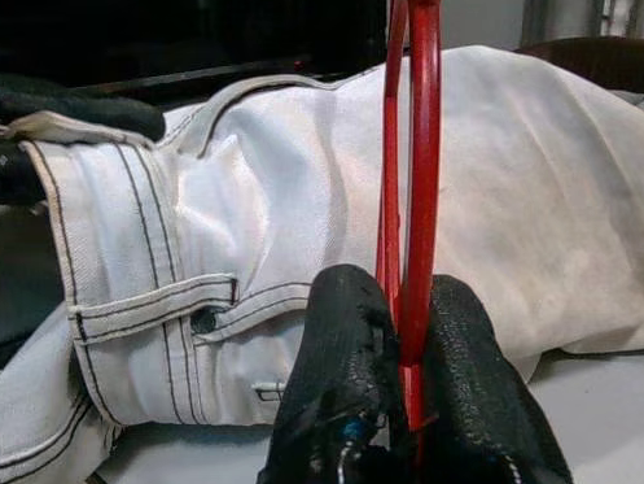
### Point x=465, y=88 vs point x=103, y=267, which is nearer the lens?
point x=103, y=267

### Point x=108, y=483 — depth (millimeters)? Just the number.
207

### Where along the depth axis is point x=175, y=456, counting from the camera (millimeters)? Just the number.
217

### What's the z-distance of point x=183, y=418 from the camera (millimeters)? Just the number.
208

### Say the depth of point x=296, y=155. Use millimeters. Just the number.
215

### How far away does point x=565, y=168 sit from the point where this was shot (millimeters)? Just the number.
232

